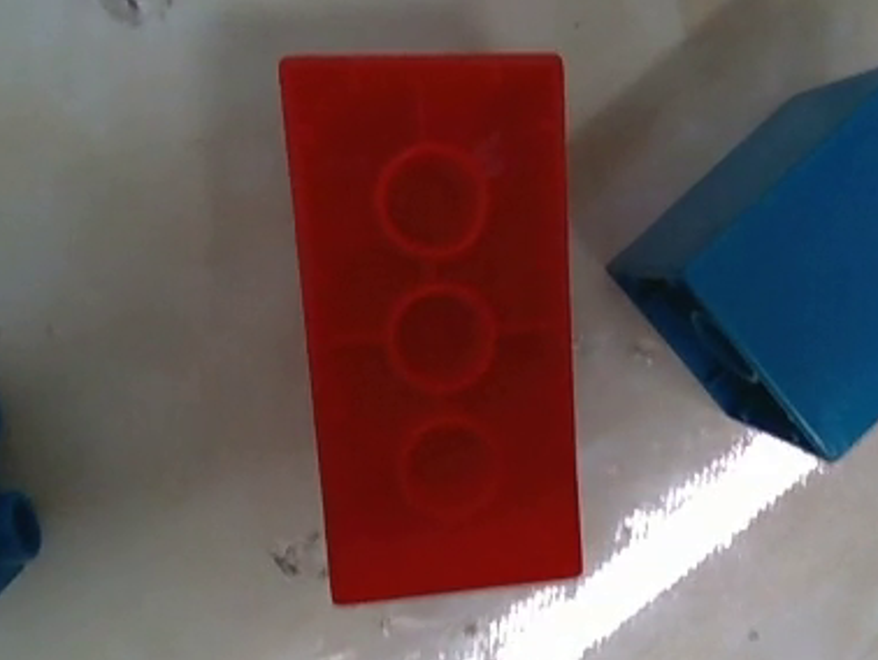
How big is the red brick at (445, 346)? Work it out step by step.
Real span ≈ 6.4 cm
Opposite edges: (419, 55), (468, 589)
Span in pixels = √((468 - 419)² + (589 - 55)²) = 536 px
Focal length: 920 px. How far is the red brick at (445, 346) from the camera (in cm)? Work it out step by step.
Depth = focal length · real span / span in pixels = 920 · 6.4 / 536 = 11.0 cm
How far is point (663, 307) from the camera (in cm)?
13.1
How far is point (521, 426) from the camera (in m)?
0.113
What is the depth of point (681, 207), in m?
0.129
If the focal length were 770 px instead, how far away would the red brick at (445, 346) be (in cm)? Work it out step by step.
Depth = focal length · real span / span in pixels = 770 · 6.4 / 536 = 9.2 cm
